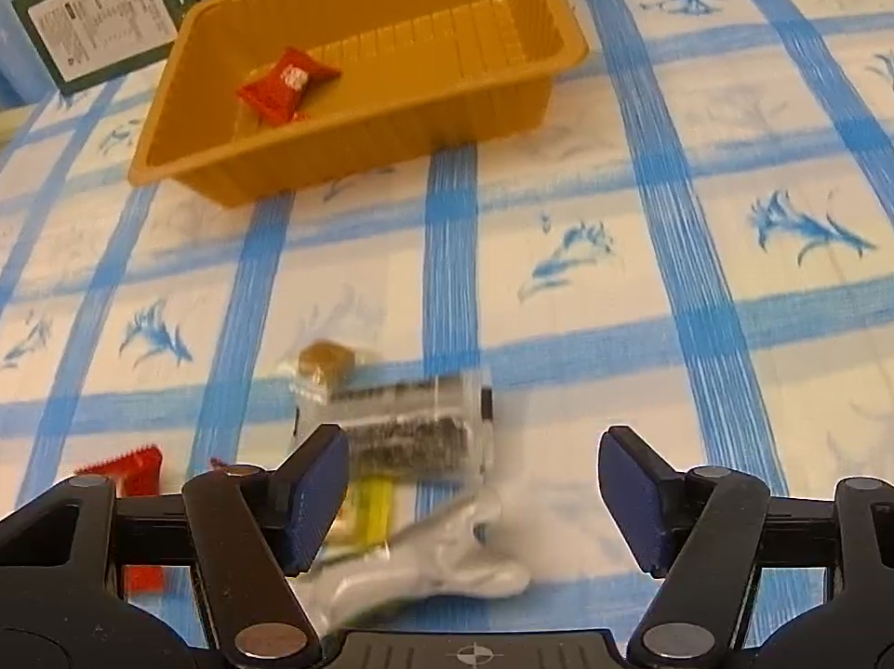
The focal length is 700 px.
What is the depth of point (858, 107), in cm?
35.4
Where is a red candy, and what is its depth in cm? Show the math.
Pixel: (276, 94)
Edge pixels: (257, 112), (314, 58)
Span in pixels = sqrt((314 - 257)^2 + (112 - 58)^2) = 79 px
Actual span: about 5.5 cm
Distance from the camera = focal length * actual span / span in pixels = 700 * 5.5 / 79 = 48.7 cm
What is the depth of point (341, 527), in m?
0.257
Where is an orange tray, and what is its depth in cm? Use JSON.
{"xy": [447, 27], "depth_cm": 49.2}
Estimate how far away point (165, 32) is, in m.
0.587
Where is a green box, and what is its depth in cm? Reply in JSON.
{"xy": [105, 10], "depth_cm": 56.5}
